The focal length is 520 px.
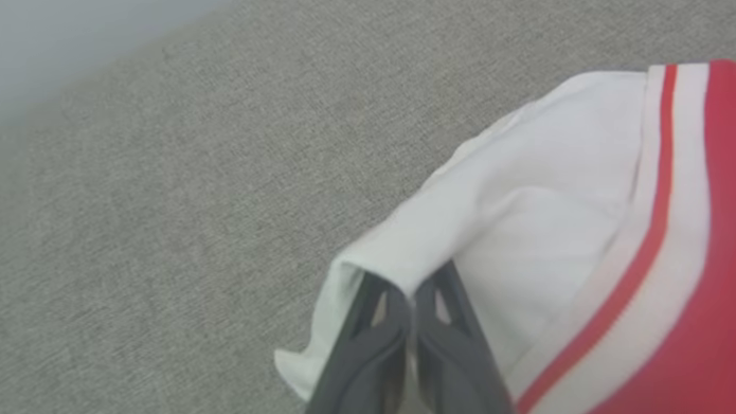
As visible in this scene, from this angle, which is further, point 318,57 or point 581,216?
point 318,57

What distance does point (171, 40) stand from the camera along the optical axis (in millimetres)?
277

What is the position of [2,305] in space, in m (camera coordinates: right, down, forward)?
(-0.138, 0.037, 0.208)

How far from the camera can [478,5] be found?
0.778ft

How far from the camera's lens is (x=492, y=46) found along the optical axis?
22.2cm

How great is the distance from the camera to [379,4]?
9.98 inches

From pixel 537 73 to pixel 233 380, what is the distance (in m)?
0.163

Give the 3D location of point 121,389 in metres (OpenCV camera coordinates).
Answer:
(-0.081, 0.060, 0.179)

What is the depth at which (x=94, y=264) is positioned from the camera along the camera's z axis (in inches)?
8.15

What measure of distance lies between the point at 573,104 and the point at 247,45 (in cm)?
16.2

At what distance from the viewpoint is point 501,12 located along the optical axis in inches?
9.12

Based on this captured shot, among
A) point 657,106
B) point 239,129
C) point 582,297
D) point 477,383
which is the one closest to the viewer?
point 477,383

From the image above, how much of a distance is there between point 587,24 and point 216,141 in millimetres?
167

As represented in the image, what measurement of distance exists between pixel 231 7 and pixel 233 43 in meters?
0.030

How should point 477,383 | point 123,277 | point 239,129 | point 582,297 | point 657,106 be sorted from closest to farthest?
point 477,383 < point 582,297 < point 657,106 < point 123,277 < point 239,129

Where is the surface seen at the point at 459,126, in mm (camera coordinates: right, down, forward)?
(36, -32, 203)

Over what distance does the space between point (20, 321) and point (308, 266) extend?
0.361ft

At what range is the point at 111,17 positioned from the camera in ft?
1.330

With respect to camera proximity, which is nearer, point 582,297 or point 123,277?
point 582,297

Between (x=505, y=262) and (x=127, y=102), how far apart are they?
20.1 centimetres

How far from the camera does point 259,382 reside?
16.9cm

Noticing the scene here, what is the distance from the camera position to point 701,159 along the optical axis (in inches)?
6.35

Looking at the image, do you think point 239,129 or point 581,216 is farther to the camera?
point 239,129
